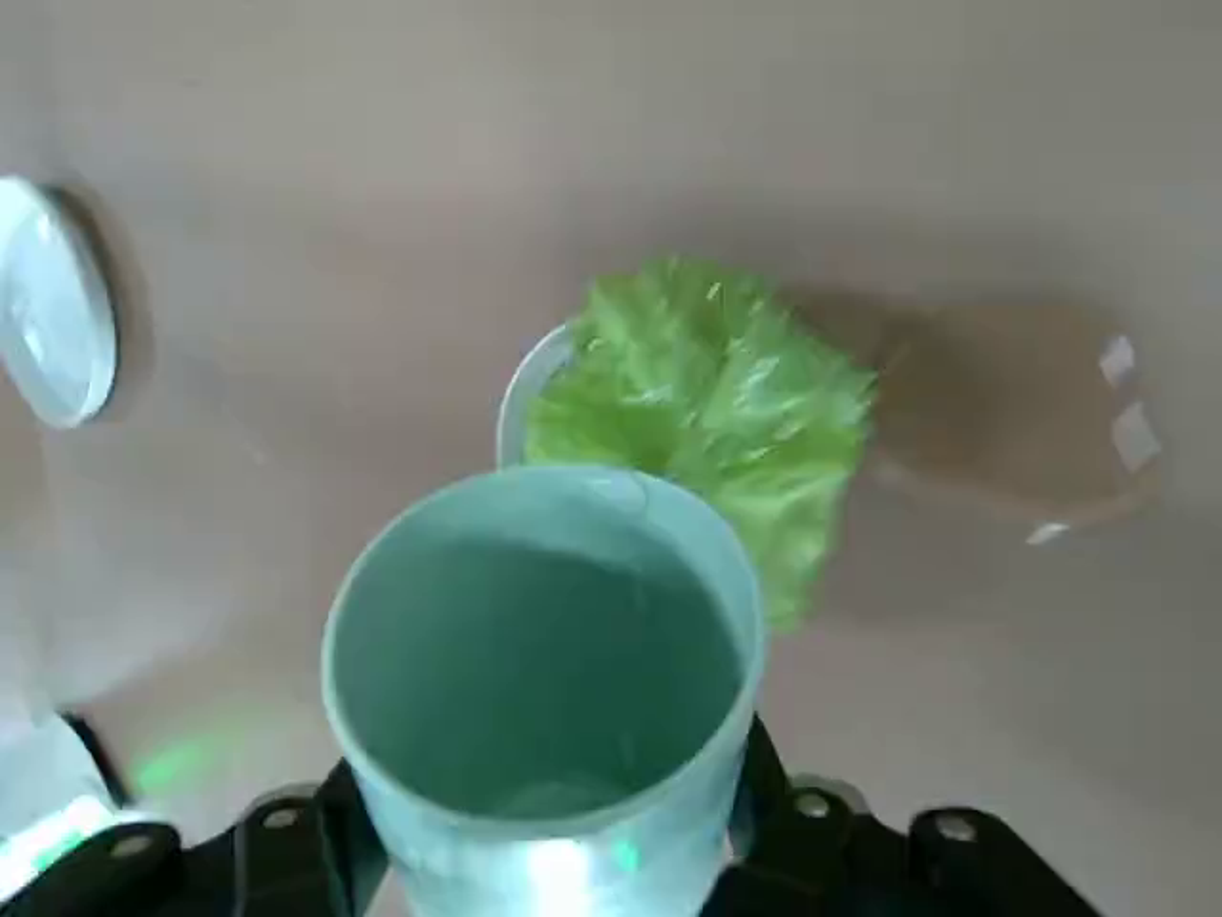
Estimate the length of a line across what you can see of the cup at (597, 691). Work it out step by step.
Real size ≈ 6.1 cm
Edges: (323, 691), (757, 691)
Apparent size = 757 - 323 = 434 px
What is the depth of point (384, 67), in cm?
34.8
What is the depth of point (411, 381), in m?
0.387
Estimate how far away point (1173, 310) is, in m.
0.212
